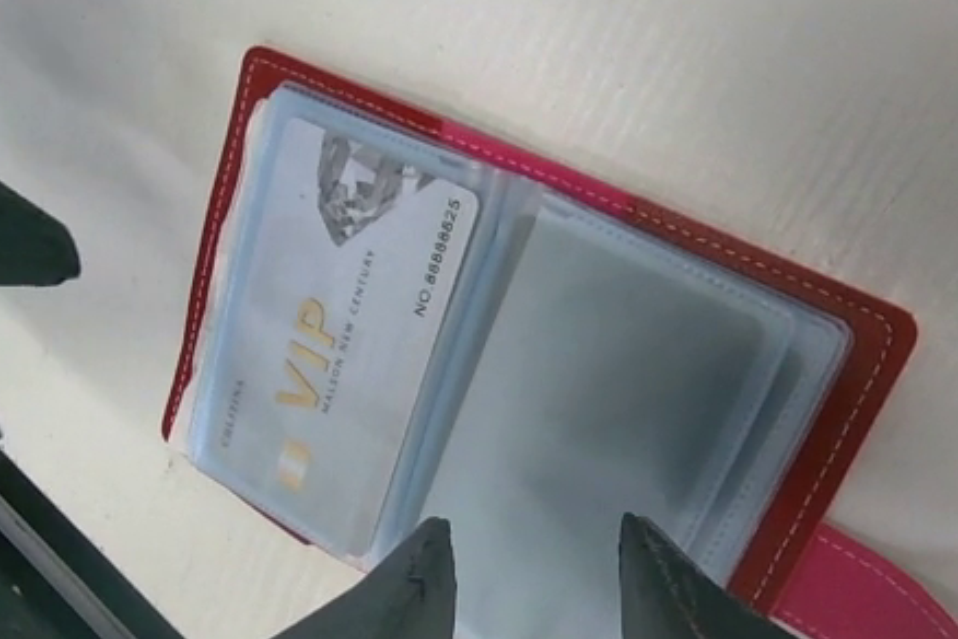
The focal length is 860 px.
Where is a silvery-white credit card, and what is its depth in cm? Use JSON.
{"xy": [355, 237], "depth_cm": 18.5}
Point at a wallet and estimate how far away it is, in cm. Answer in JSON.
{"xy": [442, 324], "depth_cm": 17.8}
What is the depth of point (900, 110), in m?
0.141
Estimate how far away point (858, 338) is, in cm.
14.9
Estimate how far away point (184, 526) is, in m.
0.235
